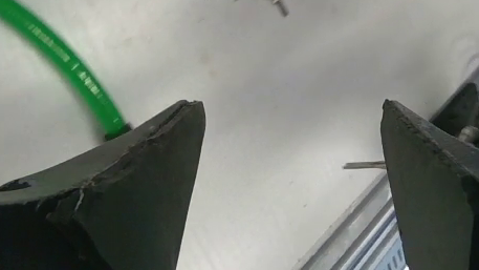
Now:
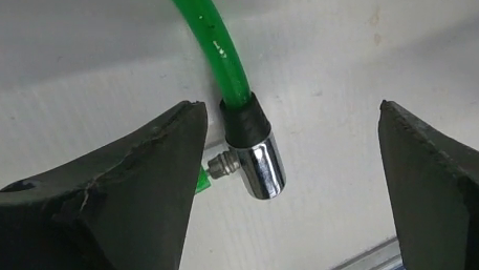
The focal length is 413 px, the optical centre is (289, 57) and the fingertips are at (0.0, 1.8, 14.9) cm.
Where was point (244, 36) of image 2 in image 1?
[111, 82]
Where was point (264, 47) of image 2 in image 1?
[128, 91]
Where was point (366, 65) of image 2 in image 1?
[212, 94]
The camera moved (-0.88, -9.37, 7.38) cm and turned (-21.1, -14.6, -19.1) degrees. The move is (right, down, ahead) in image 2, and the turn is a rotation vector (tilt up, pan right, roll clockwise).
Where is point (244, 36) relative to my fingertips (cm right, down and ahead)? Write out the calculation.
Same point in image 1: (111, 82)
Lens distortion: small
Without the rotation = (111, 82) rotated by (21.1, 14.6, 19.1) degrees = (244, -112)
Disparity in y = -112 - 36 = -148 px
Pixels from centre = -112 - 57 = -169 px
Depth = (focal length · move down - pixels from centre · move ahead) / disparity = (413 · (-9.37) - (-169) · 7.38) / (-148) = (-3869.81 - (-1247.22)) / (-148) = -2622.59 / (-148) = 17.7 cm
Right of the camera = (x - centre x) · depth / focal length = (244 - 289) · 17.7 / 413 = -1.9 cm
Down from the camera = (y - centre y) · depth / focal length = (36 - 57) · 17.7 / 413 = -0.9 cm
From the fingertips = (right, down, depth) - fingertips = (-1.9, -0.9, 17.7) - (0.0, 1.8, 14.9) = (-1.9, -2.7, 2.8) cm
Between the fingers? no
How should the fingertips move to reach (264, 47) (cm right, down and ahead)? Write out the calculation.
Same point in image 1: (128, 91)
Lens distortion: small
Without the rotation = (128, 91) rotated by (21.1, 14.6, 19.1) degrees = (257, -98)
Disparity in y = -98 - 47 = -145 px
Pixels from centre = -98 - 57 = -155 px
Depth = (focal length · move down - pixels from centre · move ahead) / disparity = (413 · (-9.37) - (-155) · 7.38) / (-145) = (-3869.81 - (-1143.9)) / (-145) = -2725.91 / (-145) = 18.8 cm
Right of the camera = (x - centre x) · depth / focal length = (264 - 289) · 18.8 / 413 = -1.1 cm
Down from the camera = (y - centre y) · depth / focal length = (47 - 57) · 18.8 / 413 = -0.5 cm
From the fingertips = (right, down, depth) - fingertips = (-1.1, -0.5, 18.8) - (0.0, 1.8, 14.9) = (-1.1, -2.3, 3.9) cm
Between the fingers? no
